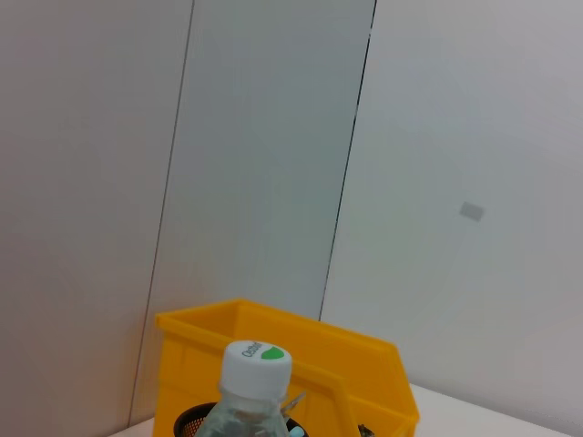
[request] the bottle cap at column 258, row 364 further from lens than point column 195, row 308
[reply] nope
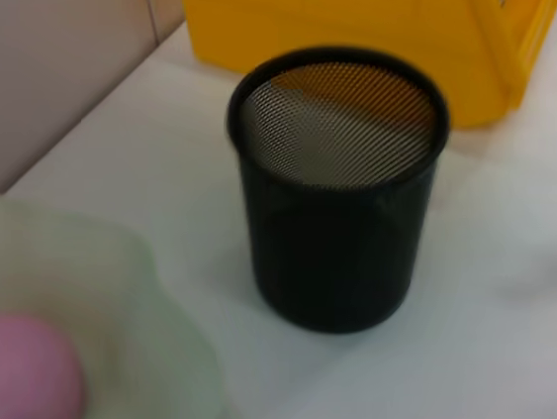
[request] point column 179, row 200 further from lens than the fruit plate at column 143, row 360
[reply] yep
